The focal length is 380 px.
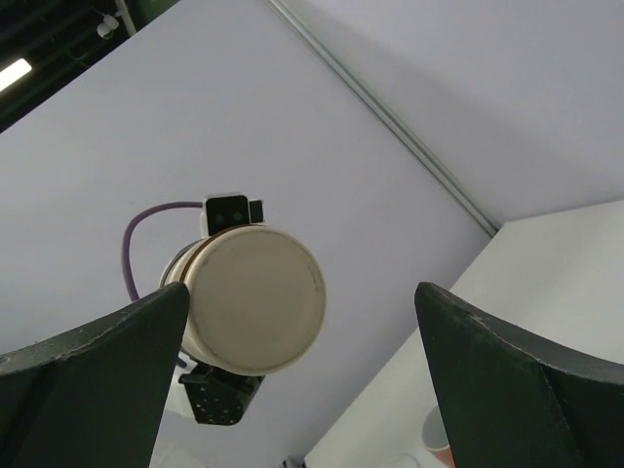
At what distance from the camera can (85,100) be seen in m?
0.858

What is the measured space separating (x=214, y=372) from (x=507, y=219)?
79.6 centimetres

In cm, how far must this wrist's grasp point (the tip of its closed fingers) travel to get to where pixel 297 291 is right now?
1.4

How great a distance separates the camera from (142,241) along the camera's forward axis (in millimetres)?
846

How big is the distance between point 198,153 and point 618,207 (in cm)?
82.7

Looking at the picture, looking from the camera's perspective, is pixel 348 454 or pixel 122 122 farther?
pixel 122 122

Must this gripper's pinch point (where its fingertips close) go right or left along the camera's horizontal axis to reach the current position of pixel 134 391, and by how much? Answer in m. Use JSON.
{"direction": "left", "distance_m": 0.045}

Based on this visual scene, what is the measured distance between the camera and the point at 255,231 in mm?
163

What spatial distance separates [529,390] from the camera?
0.233 feet

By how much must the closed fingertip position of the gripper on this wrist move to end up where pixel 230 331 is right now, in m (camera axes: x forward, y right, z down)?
(0.005, -0.029, 0.018)

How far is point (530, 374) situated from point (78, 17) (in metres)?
3.137

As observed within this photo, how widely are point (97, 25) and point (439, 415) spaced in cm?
303.7

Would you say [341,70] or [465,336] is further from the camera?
[341,70]

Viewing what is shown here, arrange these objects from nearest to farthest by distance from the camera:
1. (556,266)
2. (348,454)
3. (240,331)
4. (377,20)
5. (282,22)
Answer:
(240,331) → (556,266) → (348,454) → (377,20) → (282,22)

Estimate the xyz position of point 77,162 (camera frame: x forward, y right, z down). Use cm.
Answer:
(84.2, -52.1, -16.6)

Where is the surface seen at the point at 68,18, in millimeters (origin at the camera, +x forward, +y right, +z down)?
(2369, -1525, -1374)

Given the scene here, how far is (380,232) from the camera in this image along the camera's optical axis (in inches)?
36.92

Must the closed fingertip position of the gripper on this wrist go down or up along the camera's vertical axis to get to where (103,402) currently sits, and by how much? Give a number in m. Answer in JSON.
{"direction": "down", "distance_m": 0.019}

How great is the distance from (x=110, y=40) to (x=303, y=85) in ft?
7.733

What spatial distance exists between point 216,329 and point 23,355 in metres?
0.078

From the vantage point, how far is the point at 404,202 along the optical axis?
955 millimetres

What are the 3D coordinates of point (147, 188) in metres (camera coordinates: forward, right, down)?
(0.860, -0.371, -0.110)

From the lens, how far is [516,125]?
0.693m

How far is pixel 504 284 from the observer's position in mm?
707

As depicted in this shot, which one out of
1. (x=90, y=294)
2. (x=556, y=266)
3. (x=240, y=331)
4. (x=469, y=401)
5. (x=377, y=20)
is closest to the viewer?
(x=469, y=401)

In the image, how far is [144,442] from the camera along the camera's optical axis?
0.111m

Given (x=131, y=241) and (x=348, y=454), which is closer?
(x=348, y=454)
